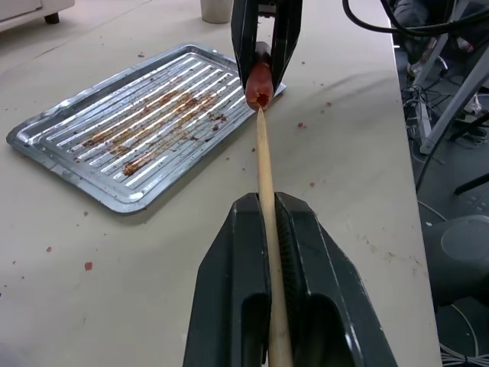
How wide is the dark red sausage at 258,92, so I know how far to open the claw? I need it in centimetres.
1.5 centimetres
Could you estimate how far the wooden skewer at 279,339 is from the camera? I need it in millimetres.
65 millimetres
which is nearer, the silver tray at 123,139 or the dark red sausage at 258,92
The dark red sausage
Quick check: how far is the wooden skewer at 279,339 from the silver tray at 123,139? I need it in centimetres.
22.4 centimetres
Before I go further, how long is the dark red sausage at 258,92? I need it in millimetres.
25 millimetres
